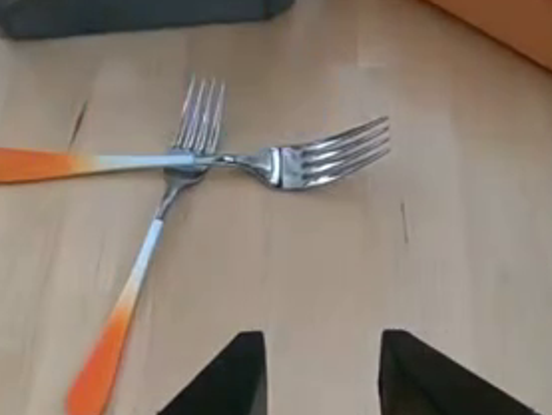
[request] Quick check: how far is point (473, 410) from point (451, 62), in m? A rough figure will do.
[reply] 0.31 m
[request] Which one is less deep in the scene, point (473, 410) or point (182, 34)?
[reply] point (473, 410)
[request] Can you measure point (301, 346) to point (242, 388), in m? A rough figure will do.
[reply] 0.20 m
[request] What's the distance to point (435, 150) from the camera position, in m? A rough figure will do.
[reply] 0.33 m
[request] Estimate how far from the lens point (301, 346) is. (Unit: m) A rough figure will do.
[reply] 0.27 m
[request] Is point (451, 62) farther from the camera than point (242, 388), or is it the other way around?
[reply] point (451, 62)
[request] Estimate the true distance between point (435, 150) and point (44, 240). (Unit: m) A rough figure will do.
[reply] 0.19 m
